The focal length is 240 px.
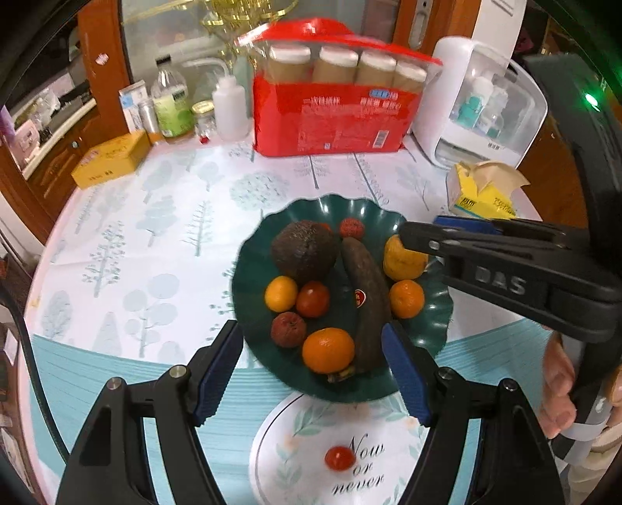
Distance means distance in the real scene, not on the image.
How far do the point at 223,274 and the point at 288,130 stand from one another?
232 mm

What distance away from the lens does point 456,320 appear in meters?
0.249

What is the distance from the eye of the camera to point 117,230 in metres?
0.277

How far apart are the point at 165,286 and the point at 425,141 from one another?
1.684 ft

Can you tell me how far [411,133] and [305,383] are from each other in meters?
0.562

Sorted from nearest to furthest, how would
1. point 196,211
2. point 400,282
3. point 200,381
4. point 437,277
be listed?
point 200,381
point 400,282
point 437,277
point 196,211

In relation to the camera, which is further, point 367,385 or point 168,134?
point 168,134

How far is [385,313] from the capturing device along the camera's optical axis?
0.213 metres

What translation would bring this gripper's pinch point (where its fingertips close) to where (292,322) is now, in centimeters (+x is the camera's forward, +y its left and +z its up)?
(7.7, 1.5, -1.8)

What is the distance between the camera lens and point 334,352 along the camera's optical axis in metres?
0.184

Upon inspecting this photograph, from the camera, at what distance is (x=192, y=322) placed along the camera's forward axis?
226mm

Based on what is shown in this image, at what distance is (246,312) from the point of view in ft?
0.713

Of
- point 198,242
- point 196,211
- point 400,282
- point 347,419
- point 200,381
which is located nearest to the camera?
point 200,381

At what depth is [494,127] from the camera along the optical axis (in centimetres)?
30.4

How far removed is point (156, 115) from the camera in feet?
1.111

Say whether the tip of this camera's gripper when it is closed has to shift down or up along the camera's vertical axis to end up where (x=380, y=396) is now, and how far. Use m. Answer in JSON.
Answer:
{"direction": "down", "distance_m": 0.083}

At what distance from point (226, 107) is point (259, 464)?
0.510m

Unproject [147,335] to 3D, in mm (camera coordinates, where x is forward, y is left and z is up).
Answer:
(211, 179, -80)

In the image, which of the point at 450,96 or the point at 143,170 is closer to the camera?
the point at 450,96

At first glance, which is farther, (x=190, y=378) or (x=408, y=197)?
(x=408, y=197)

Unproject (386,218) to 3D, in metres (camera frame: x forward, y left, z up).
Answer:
(0.295, -0.099, 0.059)

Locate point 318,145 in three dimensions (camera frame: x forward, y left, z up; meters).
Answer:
(0.363, -0.014, 0.196)

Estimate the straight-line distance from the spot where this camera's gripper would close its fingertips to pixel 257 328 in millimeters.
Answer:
99

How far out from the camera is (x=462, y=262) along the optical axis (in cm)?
7.7

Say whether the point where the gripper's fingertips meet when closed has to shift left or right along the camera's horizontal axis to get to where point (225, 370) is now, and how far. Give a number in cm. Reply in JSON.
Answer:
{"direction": "left", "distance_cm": 3.6}

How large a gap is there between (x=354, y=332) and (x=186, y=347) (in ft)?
0.572

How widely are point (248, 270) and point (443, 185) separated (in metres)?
0.378
